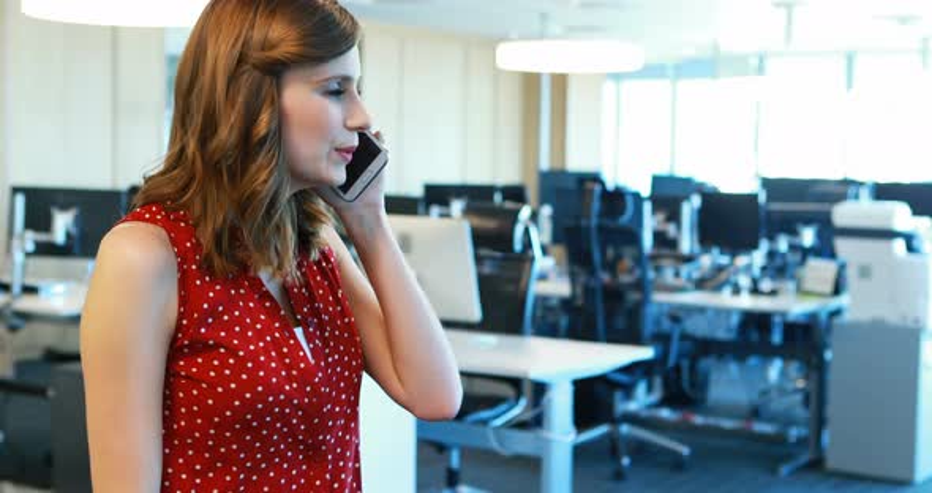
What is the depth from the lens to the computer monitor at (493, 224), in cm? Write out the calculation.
Edge pixels: (463, 215), (531, 215)
Real size across the view: about 27.6 cm
Size in pixels = 531 - 463 = 68 px
Focal length: about 1250 px
Depth = focal length * real size / size in pixels = 1250 * 27.6 / 68 = 507.4 cm
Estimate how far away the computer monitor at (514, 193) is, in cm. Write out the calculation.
Edge pixels: (500, 193), (528, 193)
Real size across the view: about 21.2 cm
Size in pixels = 528 - 500 = 28 px
Depth = focal length * real size / size in pixels = 1250 * 21.2 / 28 = 946.4 cm
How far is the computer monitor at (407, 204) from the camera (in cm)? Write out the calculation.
Edge pixels: (384, 204), (424, 206)
Real size across the view: about 18.5 cm
Size in pixels = sqrt((424 - 384)^2 + (206 - 204)^2) = 40 px
Depth = focal length * real size / size in pixels = 1250 * 18.5 / 40 = 578.1 cm
